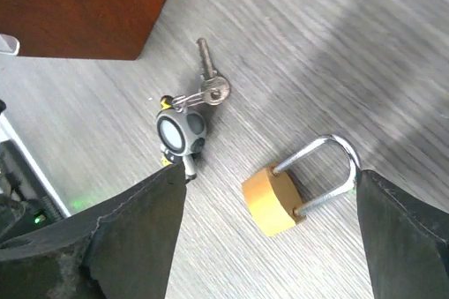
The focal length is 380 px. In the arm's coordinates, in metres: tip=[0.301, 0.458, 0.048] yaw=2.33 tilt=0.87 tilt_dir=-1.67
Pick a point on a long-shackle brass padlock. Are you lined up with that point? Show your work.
Long-shackle brass padlock: pixel (279, 209)
Going straight down, the gripper lands at: (308, 155)
Offset right in the picture: about -0.005 m
Offset up in the picture: about -0.023 m
Picture right, in the arm's axes = (cos(yaw), sin(yaw)) = (cos(2.33), sin(2.33)) = (-0.688, 0.725)
Picture up, in the arm's axes = (-sin(yaw), cos(yaw)) = (-0.725, -0.688)
Move = offset right * picture right + offset up * picture up = -0.005 * (-0.688, 0.725) + (-0.023) * (-0.725, -0.688) = (0.020, 0.012) m
New position = tip + move = (0.301, 0.458) + (0.020, 0.012) = (0.321, 0.470) m
Distance to move = sqrt(0.020^2 + 0.012^2) = 0.023 m
Lined up (within 0.02 m)? 0.023 >= 0.02, so no
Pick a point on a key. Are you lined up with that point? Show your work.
Key: pixel (216, 86)
Going straight down, the gripper lands at: (308, 155)
Offset right in the picture: about -0.054 m
Offset up in the picture: about 0.026 m
Picture right, in the arm's axes = (cos(yaw), sin(yaw)) = (cos(2.33), sin(2.33)) = (-0.688, 0.725)
Picture up, in the arm's axes = (-sin(yaw), cos(yaw)) = (-0.725, -0.688)
Move = offset right * picture right + offset up * picture up = -0.054 * (-0.688, 0.725) + 0.026 * (-0.725, -0.688) = (0.018, -0.057) m
New position = tip + move = (0.301, 0.458) + (0.018, -0.057) = (0.319, 0.401) m
Distance to move = sqrt(0.018^2 + (-0.057)^2) = 0.060 m
Lined up (within 0.02 m)? 0.060 >= 0.02, so no
